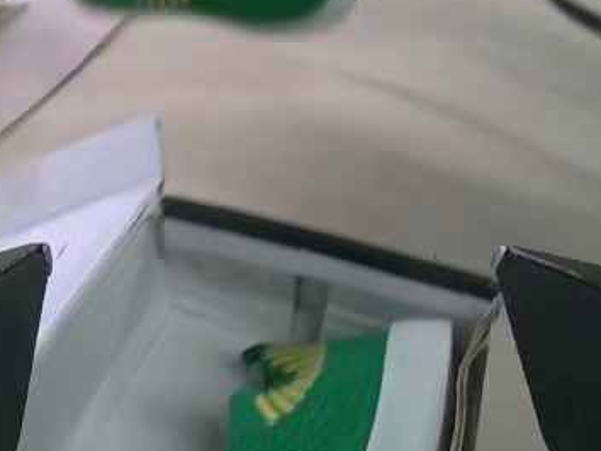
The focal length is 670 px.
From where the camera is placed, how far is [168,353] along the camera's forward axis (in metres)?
0.289

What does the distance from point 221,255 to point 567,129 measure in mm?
260

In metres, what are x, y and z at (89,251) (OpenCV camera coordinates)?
(-0.080, 0.010, 0.245)

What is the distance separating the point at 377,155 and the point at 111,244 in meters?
0.195

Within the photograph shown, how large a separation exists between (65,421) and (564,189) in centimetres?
28.9

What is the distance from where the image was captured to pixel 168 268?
0.285 m

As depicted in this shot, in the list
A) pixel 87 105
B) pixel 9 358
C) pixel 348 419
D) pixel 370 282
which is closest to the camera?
pixel 9 358

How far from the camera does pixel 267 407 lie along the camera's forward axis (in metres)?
0.219

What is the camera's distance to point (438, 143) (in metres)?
0.408

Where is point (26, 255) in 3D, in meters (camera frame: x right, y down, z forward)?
(-0.038, 0.004, 0.090)

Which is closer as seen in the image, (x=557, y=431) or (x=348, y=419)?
(x=557, y=431)

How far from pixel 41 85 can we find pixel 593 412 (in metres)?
0.410

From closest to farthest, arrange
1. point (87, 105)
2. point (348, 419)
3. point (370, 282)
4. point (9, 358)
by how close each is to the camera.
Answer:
point (9, 358) < point (348, 419) < point (370, 282) < point (87, 105)

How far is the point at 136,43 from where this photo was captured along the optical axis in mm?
464

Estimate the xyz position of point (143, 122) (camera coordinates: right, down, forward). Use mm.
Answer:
(-64, -42, 267)

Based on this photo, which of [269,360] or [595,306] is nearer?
[595,306]

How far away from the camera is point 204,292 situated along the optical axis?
29.4cm

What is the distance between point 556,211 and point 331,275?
0.563ft

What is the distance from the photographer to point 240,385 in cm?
28.2

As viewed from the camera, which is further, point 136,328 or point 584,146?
point 584,146

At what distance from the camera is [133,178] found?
0.266 m

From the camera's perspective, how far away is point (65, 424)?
253mm

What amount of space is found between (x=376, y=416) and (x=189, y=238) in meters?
0.101
